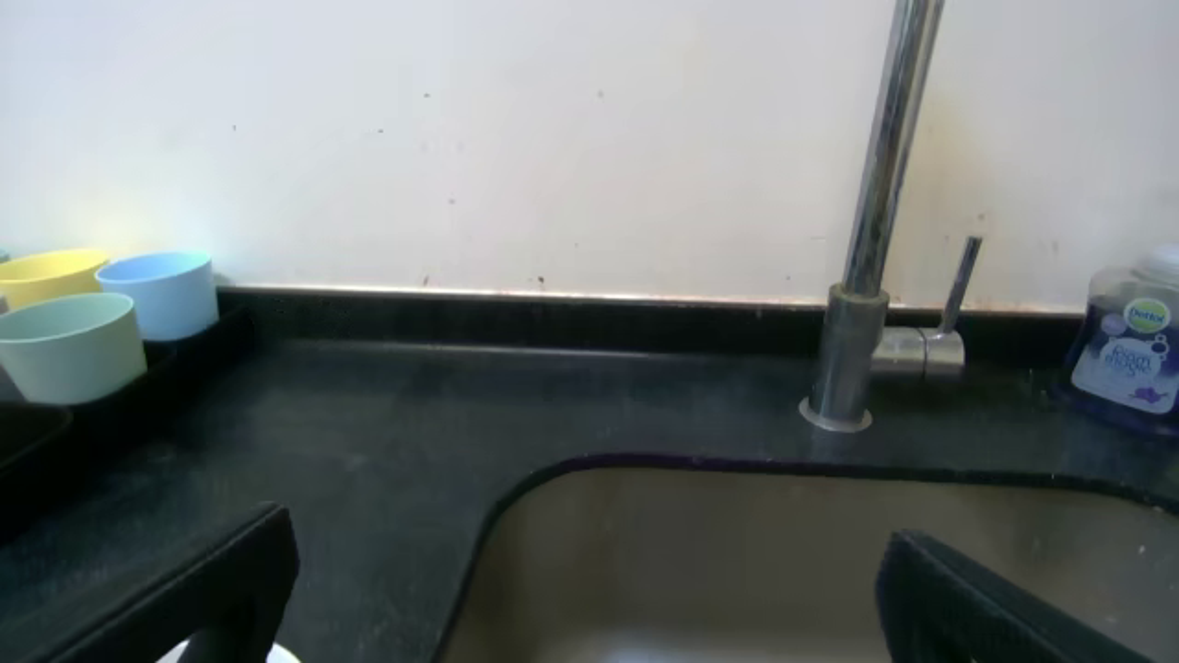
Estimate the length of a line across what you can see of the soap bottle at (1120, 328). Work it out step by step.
Physical span ≈ 11.2 cm
Edges: (1120, 266), (1120, 422)
Span in pixels = 422 - 266 = 156 px
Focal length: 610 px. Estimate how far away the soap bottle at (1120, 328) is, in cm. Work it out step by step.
Distance = focal length * physical span / span in pixels = 610 * 11.2 / 156 = 43.8 cm
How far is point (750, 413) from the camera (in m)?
0.427
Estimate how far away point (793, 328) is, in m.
0.487
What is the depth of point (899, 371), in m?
0.404
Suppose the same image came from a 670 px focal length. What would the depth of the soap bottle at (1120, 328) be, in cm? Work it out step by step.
Distance = focal length * physical span / span in pixels = 670 * 11.2 / 156 = 48.1 cm
